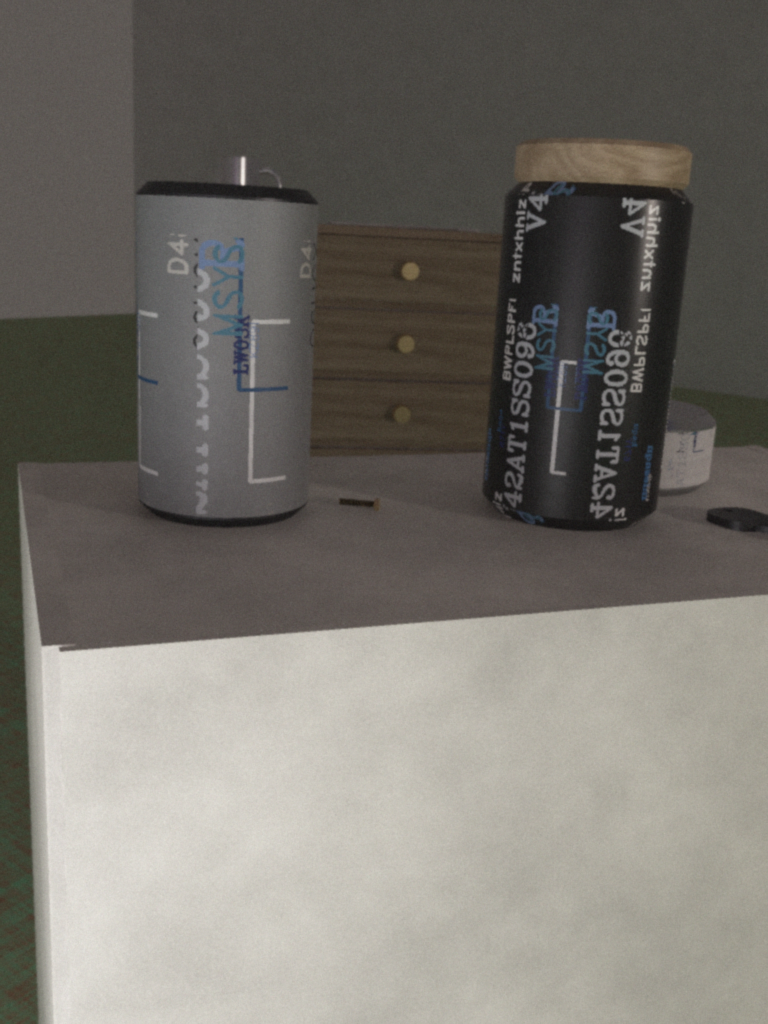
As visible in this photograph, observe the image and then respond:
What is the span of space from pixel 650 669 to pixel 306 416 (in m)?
0.157

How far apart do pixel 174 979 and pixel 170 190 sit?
0.253 metres

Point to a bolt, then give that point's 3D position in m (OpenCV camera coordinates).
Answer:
[361,503], at (-0.009, -0.003, 0.432)

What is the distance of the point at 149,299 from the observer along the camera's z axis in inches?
15.01

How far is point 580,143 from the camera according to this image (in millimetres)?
381

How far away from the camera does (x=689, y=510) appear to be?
1.507 feet

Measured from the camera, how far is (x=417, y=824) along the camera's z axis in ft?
1.085

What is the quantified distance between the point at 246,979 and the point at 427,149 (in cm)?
447.7

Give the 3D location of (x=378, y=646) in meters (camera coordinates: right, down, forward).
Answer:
(-0.002, 0.039, 0.310)

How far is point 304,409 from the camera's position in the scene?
40.3 centimetres

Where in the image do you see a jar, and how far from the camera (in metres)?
[586,331], 0.393 metres

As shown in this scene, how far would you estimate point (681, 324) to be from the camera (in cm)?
395.9

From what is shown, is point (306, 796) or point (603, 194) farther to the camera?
point (603, 194)

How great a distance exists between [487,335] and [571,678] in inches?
50.72

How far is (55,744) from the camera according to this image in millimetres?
288

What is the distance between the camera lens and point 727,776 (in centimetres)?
37.0

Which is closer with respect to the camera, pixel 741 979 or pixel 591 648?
pixel 591 648

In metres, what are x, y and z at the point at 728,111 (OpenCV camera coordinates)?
(1.198, -1.393, 3.725)

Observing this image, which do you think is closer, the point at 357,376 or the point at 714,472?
the point at 714,472
